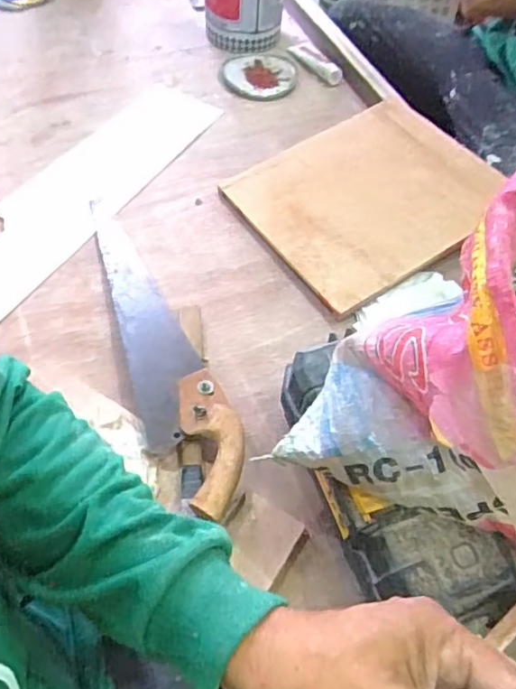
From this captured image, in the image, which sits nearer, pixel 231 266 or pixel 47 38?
pixel 231 266

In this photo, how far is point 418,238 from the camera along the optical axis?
0.86m

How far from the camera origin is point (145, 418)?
2.192ft

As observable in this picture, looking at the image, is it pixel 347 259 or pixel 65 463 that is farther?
pixel 347 259

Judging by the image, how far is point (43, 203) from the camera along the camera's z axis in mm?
904

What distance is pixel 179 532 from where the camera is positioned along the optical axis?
0.32 metres

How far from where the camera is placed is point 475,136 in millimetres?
1076

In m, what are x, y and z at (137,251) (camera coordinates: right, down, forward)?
(-0.184, -0.142, 0.874)

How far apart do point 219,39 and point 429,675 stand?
1272 millimetres

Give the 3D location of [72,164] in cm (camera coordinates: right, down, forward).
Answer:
(-31.0, -30.0, 95.4)

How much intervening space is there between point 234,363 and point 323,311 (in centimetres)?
15.3

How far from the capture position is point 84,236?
88.6cm

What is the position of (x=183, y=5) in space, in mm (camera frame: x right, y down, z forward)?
(-178, -808, 1358)

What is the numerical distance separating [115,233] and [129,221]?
0.112 feet

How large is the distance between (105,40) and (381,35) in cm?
60.0

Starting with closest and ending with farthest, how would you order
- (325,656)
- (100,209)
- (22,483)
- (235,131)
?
(325,656) < (22,483) < (100,209) < (235,131)

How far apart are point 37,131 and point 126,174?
0.23m

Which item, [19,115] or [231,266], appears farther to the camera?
[19,115]

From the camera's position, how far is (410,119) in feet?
3.38

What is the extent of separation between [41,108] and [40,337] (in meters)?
0.54

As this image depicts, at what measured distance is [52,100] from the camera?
1.09m

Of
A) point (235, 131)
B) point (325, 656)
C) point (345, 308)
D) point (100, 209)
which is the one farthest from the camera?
point (235, 131)

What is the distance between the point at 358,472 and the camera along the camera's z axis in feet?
1.72
